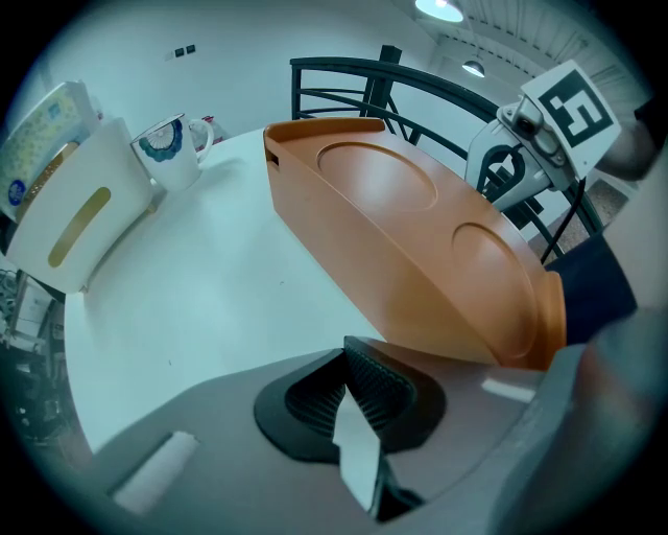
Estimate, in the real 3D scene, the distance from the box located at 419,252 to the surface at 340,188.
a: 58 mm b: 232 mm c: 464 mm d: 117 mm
a
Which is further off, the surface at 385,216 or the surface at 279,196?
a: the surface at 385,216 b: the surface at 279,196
b
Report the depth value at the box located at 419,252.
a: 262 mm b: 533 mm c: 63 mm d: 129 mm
c
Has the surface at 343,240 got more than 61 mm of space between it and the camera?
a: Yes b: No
a
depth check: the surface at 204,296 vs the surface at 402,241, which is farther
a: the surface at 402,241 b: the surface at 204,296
b
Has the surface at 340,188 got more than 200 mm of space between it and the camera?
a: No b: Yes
a
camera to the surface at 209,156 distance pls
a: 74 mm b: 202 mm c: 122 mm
b
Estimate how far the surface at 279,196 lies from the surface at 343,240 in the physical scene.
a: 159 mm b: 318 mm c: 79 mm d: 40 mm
c
